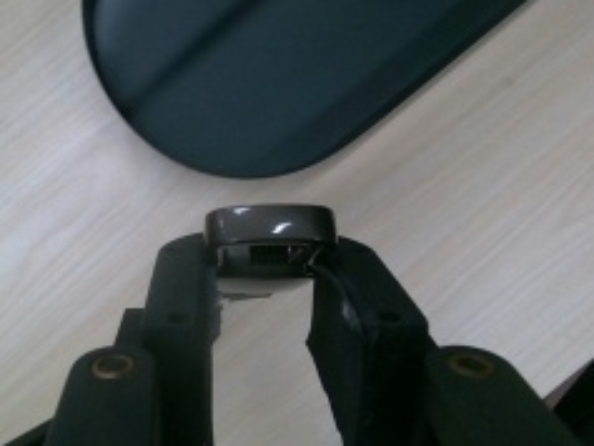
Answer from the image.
Query: In the actual world, point (449,296) is how far from point (510,394)?
Result: Around 9.6 in.
Query: what depth is point (83,164) at
Result: Around 10.4 in.
Query: Is point (510,394) nearer the camera than point (46,364), or is it the reverse?
Result: Point (510,394).
Query: Which would the camera see as farther away: point (91,139) or point (449,296)?
Result: Point (449,296).
Query: What distance is point (289,164) from the camera at?
Result: Around 11.1 in.
Query: What's the camera depth reading for point (191,164)?
Result: Around 10.5 in.
